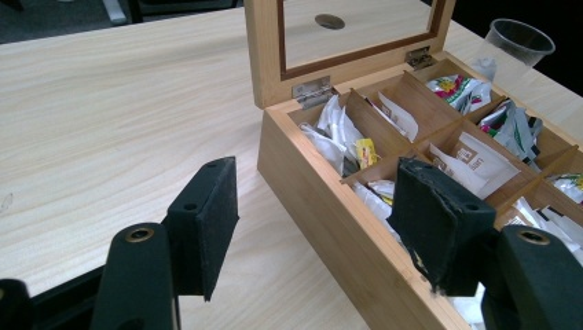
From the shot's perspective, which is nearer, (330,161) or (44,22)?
(330,161)

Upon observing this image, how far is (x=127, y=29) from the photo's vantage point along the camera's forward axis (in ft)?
1.246

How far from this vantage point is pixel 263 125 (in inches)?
9.09

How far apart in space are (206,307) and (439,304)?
143 millimetres

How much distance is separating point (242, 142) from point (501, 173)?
8.73 inches

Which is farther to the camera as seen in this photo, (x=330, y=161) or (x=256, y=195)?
(x=256, y=195)

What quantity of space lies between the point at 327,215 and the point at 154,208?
0.139 metres

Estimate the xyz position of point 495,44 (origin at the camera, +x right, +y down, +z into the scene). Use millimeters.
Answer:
(230, -136, 334)

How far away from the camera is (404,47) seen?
282 millimetres

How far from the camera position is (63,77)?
31.0 cm

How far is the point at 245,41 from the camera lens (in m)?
0.404

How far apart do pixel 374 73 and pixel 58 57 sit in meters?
0.341

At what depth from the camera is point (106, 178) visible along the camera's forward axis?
0.810 feet

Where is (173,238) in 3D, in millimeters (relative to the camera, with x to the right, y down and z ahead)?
(-27, 17, 69)

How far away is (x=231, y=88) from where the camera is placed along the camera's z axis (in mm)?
340

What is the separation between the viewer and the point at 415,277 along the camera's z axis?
0.514 feet

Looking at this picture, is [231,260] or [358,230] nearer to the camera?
[358,230]
